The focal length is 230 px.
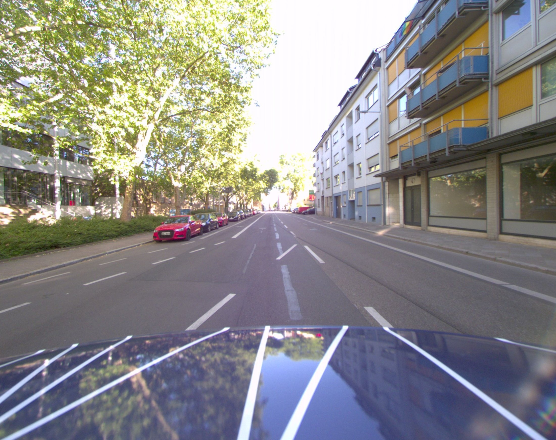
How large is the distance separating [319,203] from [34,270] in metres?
39.5

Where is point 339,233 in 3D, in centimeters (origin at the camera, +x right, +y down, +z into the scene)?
(400, 85, 1527)

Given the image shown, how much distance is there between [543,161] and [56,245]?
58.3 feet

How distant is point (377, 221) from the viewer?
19.2 meters

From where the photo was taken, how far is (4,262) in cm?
713

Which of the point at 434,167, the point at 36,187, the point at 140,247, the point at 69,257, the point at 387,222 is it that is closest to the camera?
the point at 69,257

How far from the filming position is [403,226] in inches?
610

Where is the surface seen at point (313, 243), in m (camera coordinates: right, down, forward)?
(1.65, 1.08, 11.02)

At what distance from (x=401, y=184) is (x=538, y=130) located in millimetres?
8727

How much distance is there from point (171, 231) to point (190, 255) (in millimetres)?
3651

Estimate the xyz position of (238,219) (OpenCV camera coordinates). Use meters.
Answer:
(-5.53, -0.12, 31.79)

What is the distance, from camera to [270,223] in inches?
1020

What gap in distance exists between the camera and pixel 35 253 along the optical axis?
26.9 ft

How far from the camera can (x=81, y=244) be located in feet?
33.5

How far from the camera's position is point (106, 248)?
10563 millimetres

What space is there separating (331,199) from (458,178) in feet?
72.7

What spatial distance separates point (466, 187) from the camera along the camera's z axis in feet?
43.2

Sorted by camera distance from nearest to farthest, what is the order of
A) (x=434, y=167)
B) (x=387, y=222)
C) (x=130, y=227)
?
(x=434, y=167) < (x=130, y=227) < (x=387, y=222)

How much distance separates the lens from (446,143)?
9679 millimetres

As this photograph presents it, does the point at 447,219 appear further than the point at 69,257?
Yes

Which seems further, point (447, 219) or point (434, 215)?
point (434, 215)

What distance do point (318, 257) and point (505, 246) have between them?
23.1 ft

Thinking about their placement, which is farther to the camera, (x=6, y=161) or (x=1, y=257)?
(x=6, y=161)
